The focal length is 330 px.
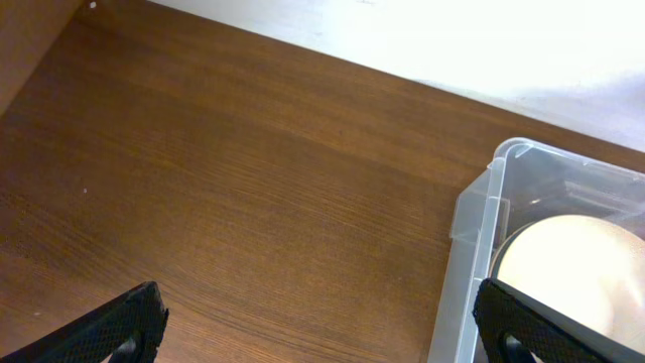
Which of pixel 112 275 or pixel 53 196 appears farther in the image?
pixel 53 196

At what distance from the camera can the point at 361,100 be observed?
499 millimetres

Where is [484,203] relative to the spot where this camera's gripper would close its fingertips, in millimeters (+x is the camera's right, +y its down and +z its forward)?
(163, -13, 234)

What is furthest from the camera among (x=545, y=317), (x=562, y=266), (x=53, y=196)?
(x=53, y=196)

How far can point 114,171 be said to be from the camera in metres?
0.453

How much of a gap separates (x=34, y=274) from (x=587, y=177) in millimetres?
661

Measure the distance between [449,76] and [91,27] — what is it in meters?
0.570

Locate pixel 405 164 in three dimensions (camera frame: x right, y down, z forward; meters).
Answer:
(0.117, -0.025, 0.470)

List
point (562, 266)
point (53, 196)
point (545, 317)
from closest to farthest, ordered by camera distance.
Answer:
point (545, 317) → point (562, 266) → point (53, 196)

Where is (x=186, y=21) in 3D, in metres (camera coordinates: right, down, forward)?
(-0.224, -0.263, 0.532)

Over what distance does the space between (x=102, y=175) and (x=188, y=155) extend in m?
0.121

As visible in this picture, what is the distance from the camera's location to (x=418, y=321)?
0.409m

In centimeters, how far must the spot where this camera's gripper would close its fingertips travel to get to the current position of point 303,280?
33.7

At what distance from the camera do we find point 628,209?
1.198 ft

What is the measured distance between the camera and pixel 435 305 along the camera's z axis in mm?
415

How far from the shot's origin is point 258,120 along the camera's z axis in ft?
1.587

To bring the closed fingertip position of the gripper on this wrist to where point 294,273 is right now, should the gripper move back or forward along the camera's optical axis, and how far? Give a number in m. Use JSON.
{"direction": "forward", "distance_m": 0.326}

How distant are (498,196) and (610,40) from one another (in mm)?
216

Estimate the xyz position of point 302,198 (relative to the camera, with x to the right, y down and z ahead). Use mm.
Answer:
(-29, 21, 451)

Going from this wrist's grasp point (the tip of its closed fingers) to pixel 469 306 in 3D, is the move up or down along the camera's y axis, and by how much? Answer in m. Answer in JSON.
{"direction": "down", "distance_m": 0.077}

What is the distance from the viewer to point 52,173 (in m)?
0.449

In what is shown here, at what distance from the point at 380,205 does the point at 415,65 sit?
0.703ft

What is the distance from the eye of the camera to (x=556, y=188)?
1.238 ft

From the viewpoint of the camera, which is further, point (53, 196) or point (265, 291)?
point (53, 196)

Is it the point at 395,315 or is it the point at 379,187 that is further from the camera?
the point at 379,187

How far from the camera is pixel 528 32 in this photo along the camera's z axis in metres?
0.371

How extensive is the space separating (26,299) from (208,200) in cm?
24.6
